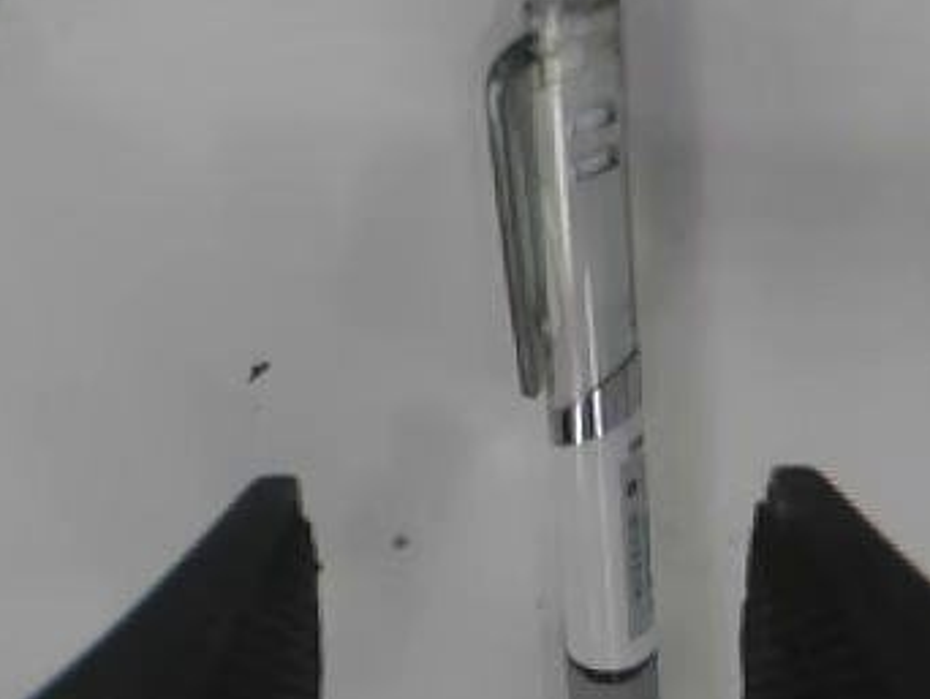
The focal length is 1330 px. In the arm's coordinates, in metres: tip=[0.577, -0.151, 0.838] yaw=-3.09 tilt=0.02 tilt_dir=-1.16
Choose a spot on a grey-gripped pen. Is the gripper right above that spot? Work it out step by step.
Grey-gripped pen: at (594, 529)
Where the gripper would land: (521, 322)
Offset right in the image ≈ 0.010 m
Offset up in the image ≈ -0.028 m
Image right, in the arm's axes = (cos(yaw), sin(yaw)) = (cos(-3.09), sin(-3.09)) = (-0.999, -0.052)
Image up, in the arm's axes = (-sin(yaw), cos(yaw)) = (0.052, -0.999)
Move = offset right · image right + offset up · image up = 0.010 · (-0.999, -0.052) + (-0.028) · (0.052, -0.999) = (-0.011, 0.027) m
Target = tip + move = (0.577, -0.151) + (-0.011, 0.027) = (0.566, -0.124) m
Distance to move = √((-0.011)² + 0.027²) = 0.029 m
Lined up (within 0.02 m)? 0.029 ≥ 0.02, so no
